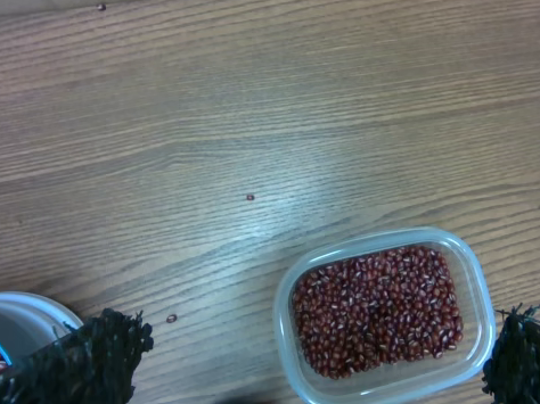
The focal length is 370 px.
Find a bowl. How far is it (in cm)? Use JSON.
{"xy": [397, 382], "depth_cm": 27.3}
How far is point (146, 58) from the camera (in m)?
0.352
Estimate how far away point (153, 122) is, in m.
0.343
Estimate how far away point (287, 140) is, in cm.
35.2
